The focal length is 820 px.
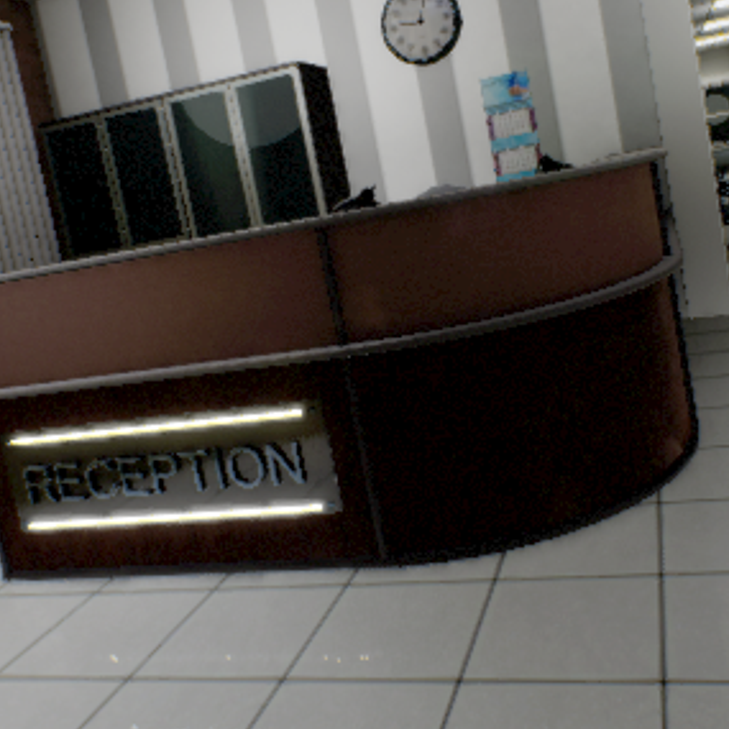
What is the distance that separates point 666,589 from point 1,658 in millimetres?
2099

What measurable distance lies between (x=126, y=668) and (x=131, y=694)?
0.15 meters

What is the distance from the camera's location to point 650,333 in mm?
2994

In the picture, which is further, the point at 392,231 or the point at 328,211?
the point at 328,211

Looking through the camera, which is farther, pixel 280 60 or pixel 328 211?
pixel 280 60

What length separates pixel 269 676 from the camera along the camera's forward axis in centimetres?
240

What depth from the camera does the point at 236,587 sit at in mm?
2985

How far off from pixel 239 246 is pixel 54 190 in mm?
4172

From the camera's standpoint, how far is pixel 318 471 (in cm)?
286

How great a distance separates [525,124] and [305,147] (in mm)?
1548

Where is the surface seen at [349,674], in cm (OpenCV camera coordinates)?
(-3, 81, 232)

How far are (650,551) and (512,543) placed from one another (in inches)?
17.2

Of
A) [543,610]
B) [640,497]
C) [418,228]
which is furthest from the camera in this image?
[640,497]

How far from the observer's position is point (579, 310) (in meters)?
2.75

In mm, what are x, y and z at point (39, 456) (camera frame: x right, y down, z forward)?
(-1222, 323, 3242)

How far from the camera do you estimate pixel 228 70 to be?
6.17 metres

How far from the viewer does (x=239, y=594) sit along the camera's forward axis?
9.59ft

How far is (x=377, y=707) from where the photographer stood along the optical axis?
2.16 metres

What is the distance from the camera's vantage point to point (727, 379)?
4.07 m

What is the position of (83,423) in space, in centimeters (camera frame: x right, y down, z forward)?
(-104, 19, 315)

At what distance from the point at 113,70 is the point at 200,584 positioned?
4.89 meters

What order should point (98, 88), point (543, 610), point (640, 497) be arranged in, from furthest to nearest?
point (98, 88)
point (640, 497)
point (543, 610)

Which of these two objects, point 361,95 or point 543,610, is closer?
point 543,610
